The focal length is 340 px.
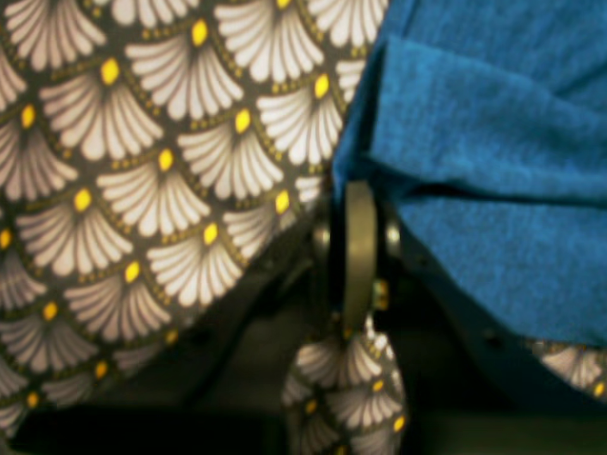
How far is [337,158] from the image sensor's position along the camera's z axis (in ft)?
0.364

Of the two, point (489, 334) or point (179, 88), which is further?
point (179, 88)

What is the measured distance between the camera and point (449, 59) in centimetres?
10.3

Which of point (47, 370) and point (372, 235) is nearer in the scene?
point (372, 235)

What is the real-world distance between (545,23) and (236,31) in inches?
3.87

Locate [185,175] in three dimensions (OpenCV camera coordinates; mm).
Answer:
(-37, -16, 114)

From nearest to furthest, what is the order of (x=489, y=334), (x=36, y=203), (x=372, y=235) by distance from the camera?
(x=489, y=334), (x=372, y=235), (x=36, y=203)

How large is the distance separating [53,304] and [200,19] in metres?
0.102

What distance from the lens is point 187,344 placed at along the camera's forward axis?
6.5cm

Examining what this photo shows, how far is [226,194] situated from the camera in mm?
116

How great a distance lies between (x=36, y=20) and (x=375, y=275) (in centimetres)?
11.8

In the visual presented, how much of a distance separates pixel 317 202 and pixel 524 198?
72mm

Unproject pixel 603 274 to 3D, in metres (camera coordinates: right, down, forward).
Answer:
(0.116, 0.018, 0.119)

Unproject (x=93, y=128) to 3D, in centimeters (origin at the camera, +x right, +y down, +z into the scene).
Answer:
(-6.1, -2.9, 11.0)

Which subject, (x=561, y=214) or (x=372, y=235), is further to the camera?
(x=561, y=214)

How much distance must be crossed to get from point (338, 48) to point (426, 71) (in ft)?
0.092

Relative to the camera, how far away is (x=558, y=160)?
0.359 feet

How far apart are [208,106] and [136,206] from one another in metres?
0.039

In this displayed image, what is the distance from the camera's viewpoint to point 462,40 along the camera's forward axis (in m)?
0.105

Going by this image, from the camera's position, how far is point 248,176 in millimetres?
114

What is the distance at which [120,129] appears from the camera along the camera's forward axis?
0.362 feet

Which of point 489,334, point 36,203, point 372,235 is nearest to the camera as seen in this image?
point 489,334

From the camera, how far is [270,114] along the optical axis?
109mm
